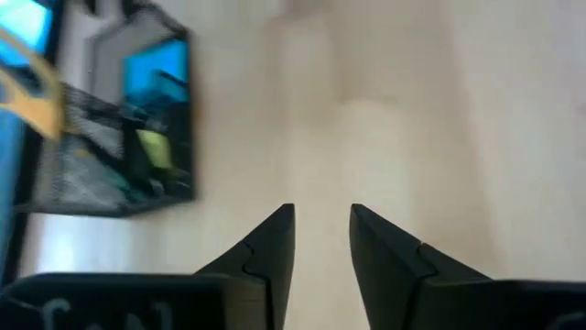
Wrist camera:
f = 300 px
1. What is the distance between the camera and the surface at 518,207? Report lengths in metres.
0.183 m
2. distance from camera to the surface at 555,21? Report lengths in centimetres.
19.9 cm
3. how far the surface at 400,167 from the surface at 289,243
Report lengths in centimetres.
16.6 cm
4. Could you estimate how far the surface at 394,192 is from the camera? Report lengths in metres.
0.216 m
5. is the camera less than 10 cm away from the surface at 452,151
no
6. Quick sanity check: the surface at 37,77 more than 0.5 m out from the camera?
no
